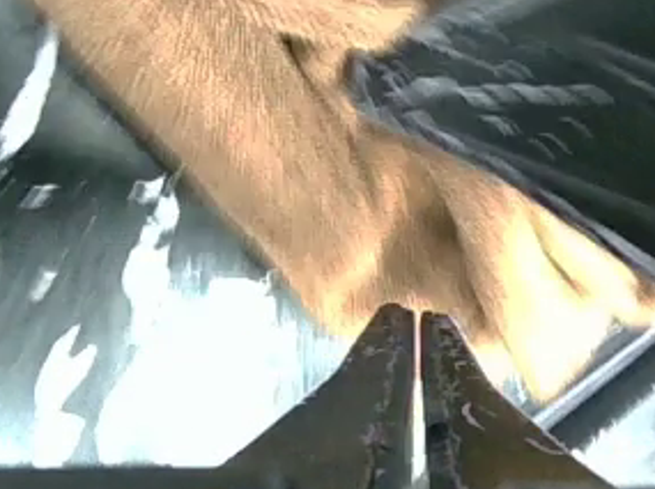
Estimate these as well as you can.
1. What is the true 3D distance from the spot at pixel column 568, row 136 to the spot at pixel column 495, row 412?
about 44 millimetres
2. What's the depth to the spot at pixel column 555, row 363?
about 162 millimetres
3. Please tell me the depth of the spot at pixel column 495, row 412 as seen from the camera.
about 97 millimetres
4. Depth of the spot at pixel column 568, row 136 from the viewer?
about 121 millimetres
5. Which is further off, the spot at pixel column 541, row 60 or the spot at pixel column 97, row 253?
the spot at pixel column 97, row 253
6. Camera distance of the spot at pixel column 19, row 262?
about 135 millimetres
